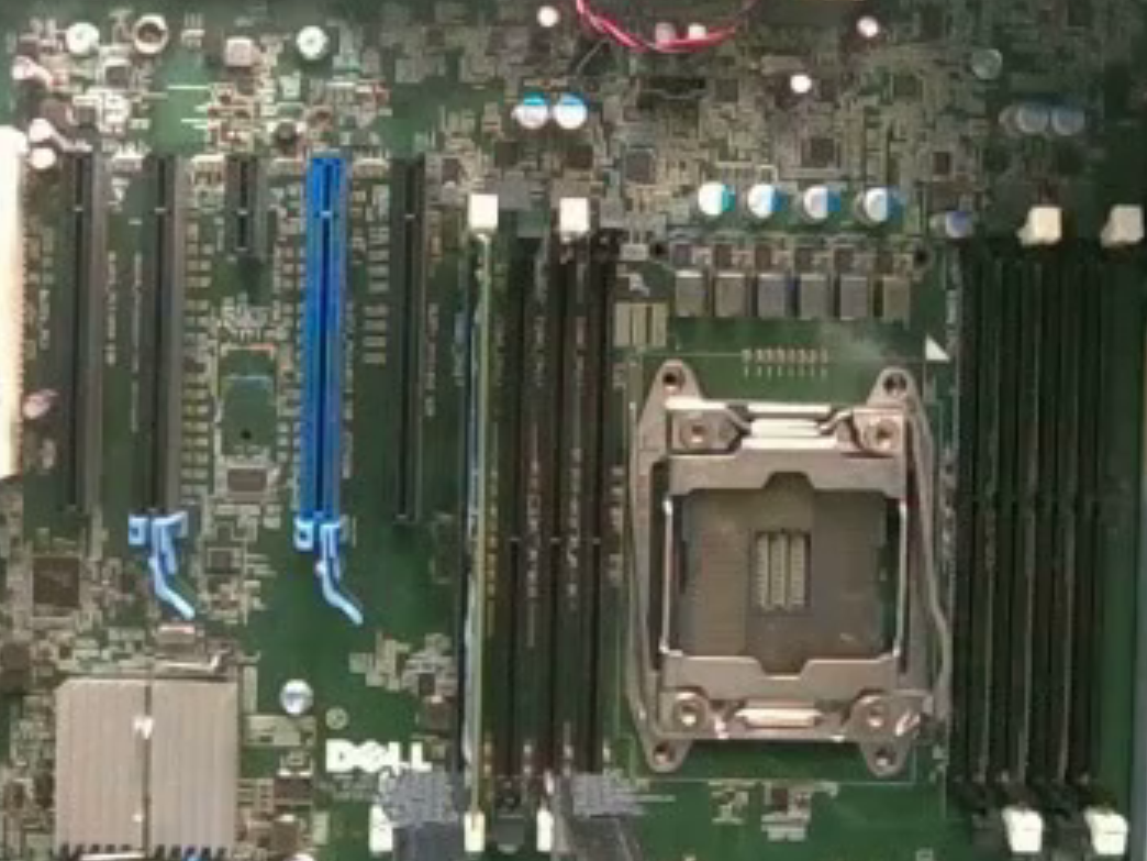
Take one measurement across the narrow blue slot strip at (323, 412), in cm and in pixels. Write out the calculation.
True size ≈ 11.0 cm
Edge pixels: (314, 157), (330, 605)
Size in pixels = √((330 - 314)² + (605 - 157)²) = 448 px
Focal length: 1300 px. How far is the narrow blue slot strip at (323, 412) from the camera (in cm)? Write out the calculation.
Depth = focal length · true size / size in pixels = 1300 · 11.0 / 448 = 31.9 cm
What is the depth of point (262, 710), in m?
0.333
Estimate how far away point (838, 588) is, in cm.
33.0
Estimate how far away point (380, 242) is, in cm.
33.3
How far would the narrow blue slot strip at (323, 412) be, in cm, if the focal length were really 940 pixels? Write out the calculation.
Depth = focal length · true size / size in pixels = 940 · 11.0 / 448 = 23.1 cm
